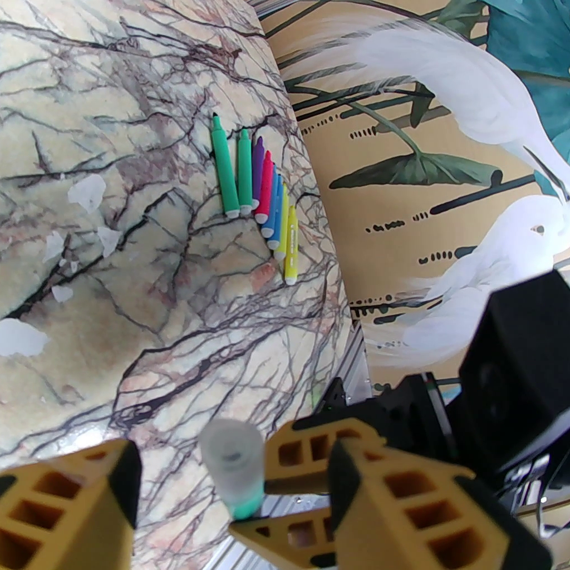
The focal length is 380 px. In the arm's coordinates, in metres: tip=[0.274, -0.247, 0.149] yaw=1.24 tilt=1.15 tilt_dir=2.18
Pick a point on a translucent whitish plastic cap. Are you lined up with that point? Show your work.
Translucent whitish plastic cap: pixel (232, 450)
Spot straight below the gripper: (14, 409)
Gap right in the image: about -0.012 m (measured in the arm's xy plane; from this camera angle, the point appears right of the landing spot)
Gap up in the image: about 0.001 m
Image right, in the arm's axes = (cos(yaw), sin(yaw)) = (cos(1.24), sin(1.24)) = (0.325, 0.946)
Image up, in the arm's axes = (-sin(yaw), cos(yaw)) = (-0.946, 0.325)
Move = gap right * image right + gap up * image up = -0.012 * (0.325, 0.946) + 0.001 * (-0.946, 0.325) = (-0.005, -0.011) m
Target = tip + move = (0.274, -0.247) + (-0.005, -0.011) = (0.269, -0.258) m
Distance to move = sqrt((-0.005)^2 + (-0.011)^2) = 0.012 m
Lined up (within 0.02 m)? 0.012 < 0.02, so yes
